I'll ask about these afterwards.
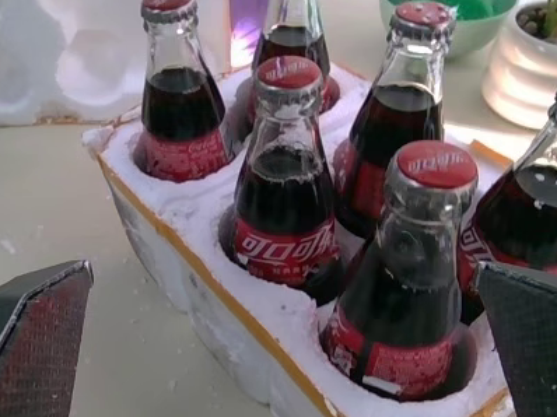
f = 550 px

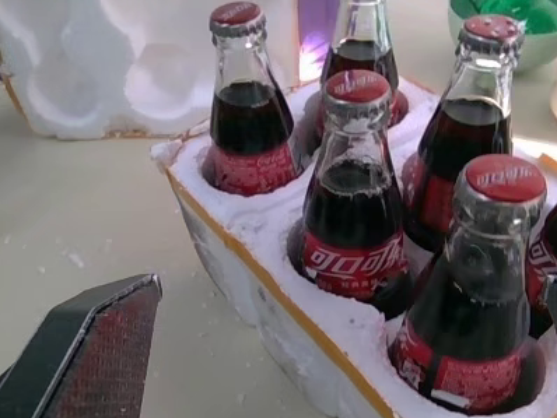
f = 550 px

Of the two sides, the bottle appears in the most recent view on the right.
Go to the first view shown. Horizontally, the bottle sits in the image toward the right.
